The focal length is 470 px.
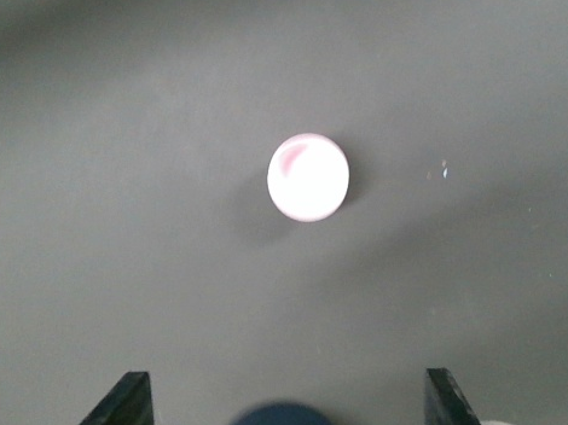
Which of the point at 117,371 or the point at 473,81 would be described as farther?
the point at 117,371

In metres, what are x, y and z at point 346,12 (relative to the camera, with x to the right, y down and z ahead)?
(0.065, -0.209, 0.489)

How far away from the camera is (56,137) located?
51.8cm

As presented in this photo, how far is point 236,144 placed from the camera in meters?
0.516

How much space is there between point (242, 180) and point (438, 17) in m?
0.272

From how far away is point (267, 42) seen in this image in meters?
0.496

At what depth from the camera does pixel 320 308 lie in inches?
21.56

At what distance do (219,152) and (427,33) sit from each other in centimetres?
25.6

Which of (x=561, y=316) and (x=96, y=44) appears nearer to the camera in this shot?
(x=96, y=44)

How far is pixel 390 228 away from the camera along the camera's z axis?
0.529 m

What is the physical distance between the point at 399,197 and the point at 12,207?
427 mm

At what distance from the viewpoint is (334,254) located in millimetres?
536

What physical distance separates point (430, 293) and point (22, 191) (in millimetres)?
474

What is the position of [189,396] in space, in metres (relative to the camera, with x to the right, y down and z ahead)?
(-0.114, 0.223, 0.570)

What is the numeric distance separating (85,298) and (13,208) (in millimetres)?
125

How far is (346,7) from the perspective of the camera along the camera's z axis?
48.8 cm

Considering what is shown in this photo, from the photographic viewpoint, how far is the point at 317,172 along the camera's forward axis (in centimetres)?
47.7

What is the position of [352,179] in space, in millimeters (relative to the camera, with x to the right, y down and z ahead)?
(77, -37, 521)

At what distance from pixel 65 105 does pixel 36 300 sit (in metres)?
0.223

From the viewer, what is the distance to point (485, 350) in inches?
21.78

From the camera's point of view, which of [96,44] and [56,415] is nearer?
[96,44]
